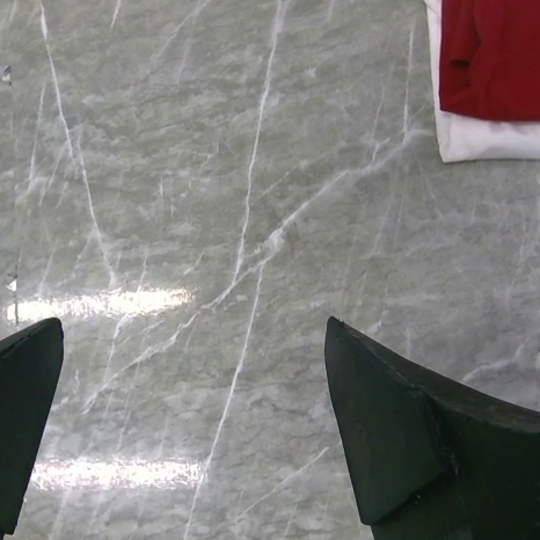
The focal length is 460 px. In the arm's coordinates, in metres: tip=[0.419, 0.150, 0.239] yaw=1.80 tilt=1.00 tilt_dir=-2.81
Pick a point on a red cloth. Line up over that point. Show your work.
Red cloth: pixel (505, 45)
Going straight down, the gripper lands at: (249, 329)
Gap right in the picture ≈ 0.186 m
Gap up in the picture ≈ 0.196 m
Picture right, in the arm's axes = (cos(yaw), sin(yaw)) = (cos(1.80), sin(1.80)) = (-0.227, 0.974)
Picture up, in the arm's axes = (-sin(yaw), cos(yaw)) = (-0.974, -0.227)
Move = gap right × picture right + gap up × picture up = 0.186 × (-0.227, 0.974) + 0.196 × (-0.974, -0.227) = (-0.233, 0.137) m
New position = tip + move = (0.419, 0.150) + (-0.233, 0.137) = (0.186, 0.287) m
Distance to move = √((-0.233)² + 0.137²) = 0.270 m
Lined up before the move (within 0.02 m)? 0.270 ≥ 0.02, so no
